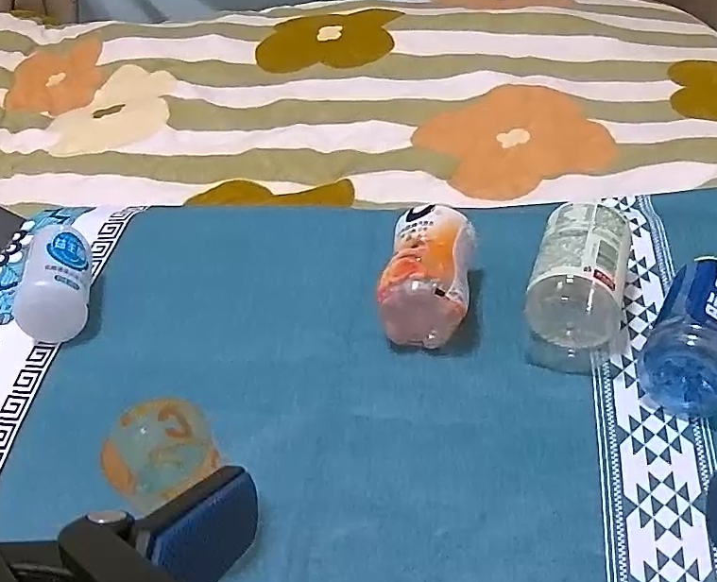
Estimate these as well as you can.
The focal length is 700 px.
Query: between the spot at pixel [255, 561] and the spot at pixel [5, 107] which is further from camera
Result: The more distant is the spot at pixel [5, 107].
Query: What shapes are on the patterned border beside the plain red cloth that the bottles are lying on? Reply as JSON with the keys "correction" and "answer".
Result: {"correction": "The plain cloth is teal blue, not red.", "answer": "The border on the right has triangles and other geometric shapes."}
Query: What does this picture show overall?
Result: A gripper reaches over a cloth-covered surface where several plastic bottles are lying, with a striped, floral fabric behind them.
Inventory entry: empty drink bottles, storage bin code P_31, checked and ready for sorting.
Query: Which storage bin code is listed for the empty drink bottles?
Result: The storage bin code listed is P_31.
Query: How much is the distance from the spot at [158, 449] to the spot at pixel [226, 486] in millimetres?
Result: Somewhere around 246 mm.
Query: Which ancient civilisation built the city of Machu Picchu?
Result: Machu Picchu was built by the Inca.
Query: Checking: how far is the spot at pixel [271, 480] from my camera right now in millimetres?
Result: Close to 409 mm.
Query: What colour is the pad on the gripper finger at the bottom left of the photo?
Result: The pad on the gripper finger is dark blue.
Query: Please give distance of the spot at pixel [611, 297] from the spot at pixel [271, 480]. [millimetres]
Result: Around 234 mm.
